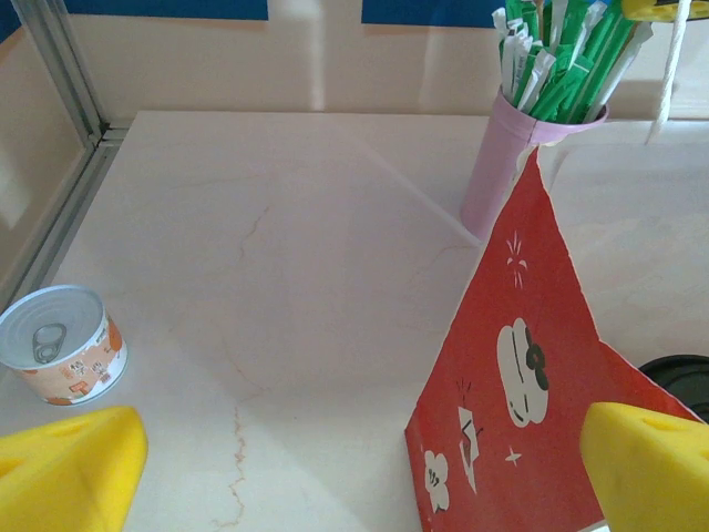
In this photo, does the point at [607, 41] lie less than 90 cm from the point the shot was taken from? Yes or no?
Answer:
Yes.
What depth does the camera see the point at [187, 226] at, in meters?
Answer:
0.49
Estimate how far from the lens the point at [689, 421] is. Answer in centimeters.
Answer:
8
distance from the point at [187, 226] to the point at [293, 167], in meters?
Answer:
0.16
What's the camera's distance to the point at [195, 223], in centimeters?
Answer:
49
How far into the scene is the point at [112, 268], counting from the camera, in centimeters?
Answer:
44
